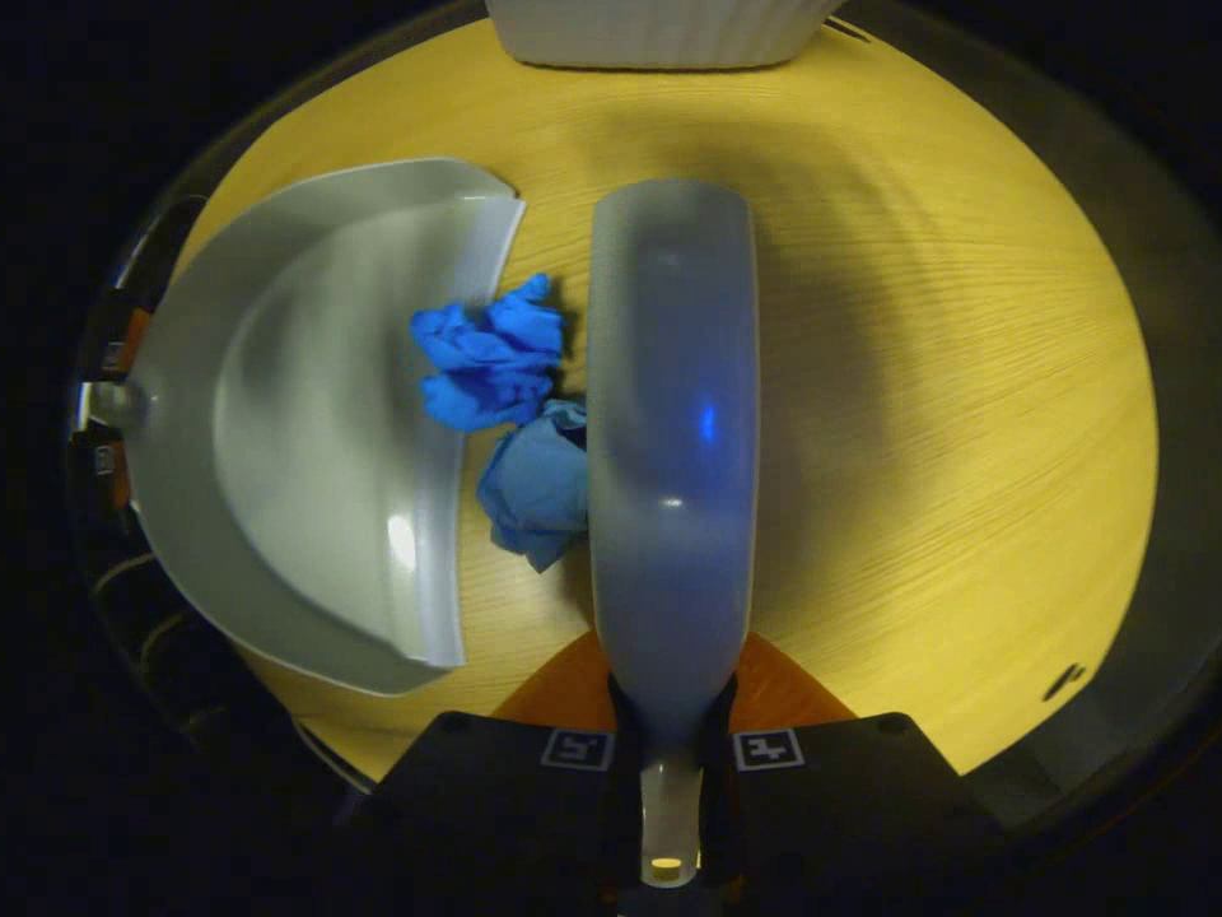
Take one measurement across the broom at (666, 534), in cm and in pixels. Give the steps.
Actual size ≈ 3.4 cm
Edge pixels: (591, 534), (754, 534)
Size in pixels = 754 − 591 = 163 px
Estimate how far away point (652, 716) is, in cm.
8.4
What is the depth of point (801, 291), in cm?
11.7
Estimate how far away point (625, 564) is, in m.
0.079
